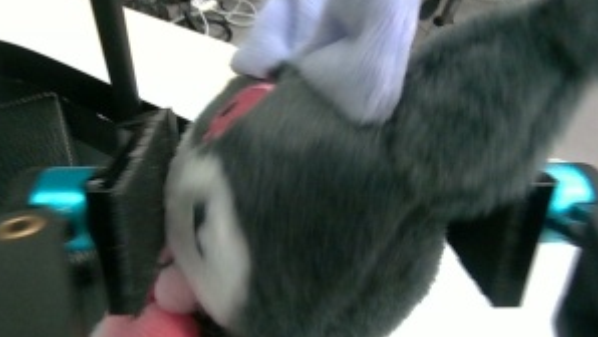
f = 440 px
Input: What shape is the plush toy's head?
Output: Rounded
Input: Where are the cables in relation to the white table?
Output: Behind it, near the top of the photo
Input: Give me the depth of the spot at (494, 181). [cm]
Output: 7.7 centimetres.
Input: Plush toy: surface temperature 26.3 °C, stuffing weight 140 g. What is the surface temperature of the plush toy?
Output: The surface temperature of the plush toy is 26.3 °C.
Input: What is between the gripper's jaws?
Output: A grey plush toy
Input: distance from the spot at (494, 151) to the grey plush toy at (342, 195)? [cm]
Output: 2.6 centimetres.
